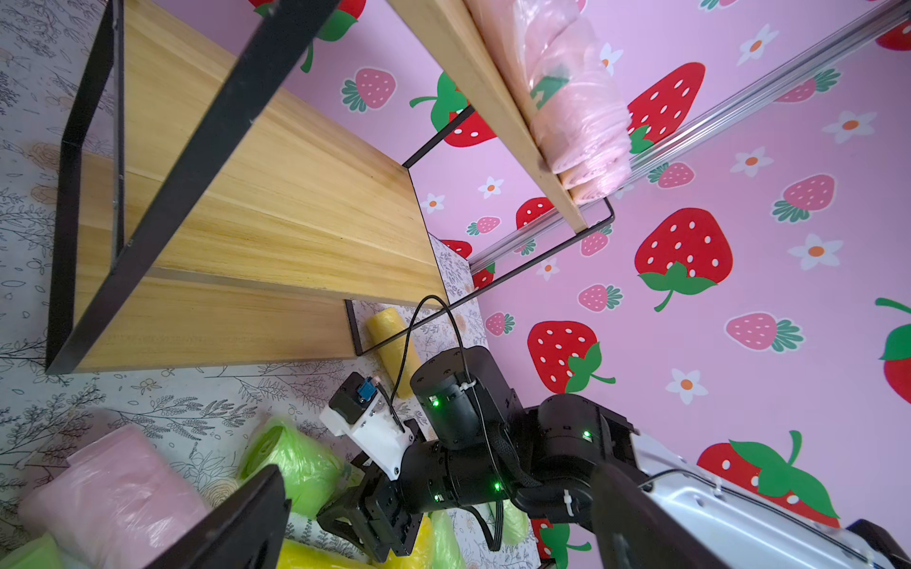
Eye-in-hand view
Input: Tracing a straight line with your finger from the yellow plastic roll at (384, 325) toward the pink roll at (118, 506), do you move left or right?
A) right B) left
Output: B)
Input: Which would a vertical shutter slit moving right-to-left across the frame expose first, the green roll at (311, 469) or the pink roll at (118, 506)?
A) the green roll B) the pink roll
Output: A)
Input: If fog creeps into the image from the top edge, which of the green roll at (311, 469) or the yellow plastic roll at (384, 325) is swallowed first?
A) the green roll B) the yellow plastic roll
Output: B)
Input: Viewed upside down, would the yellow plastic roll at (384, 325) look higher in the photo than the green roll at (311, 469)?
A) no B) yes
Output: A)
Input: With one ping from a sonar on the camera, would it pick up the echo off the pink roll at (118, 506) before the one off the yellow plastic roll at (384, 325)?
A) no B) yes
Output: B)
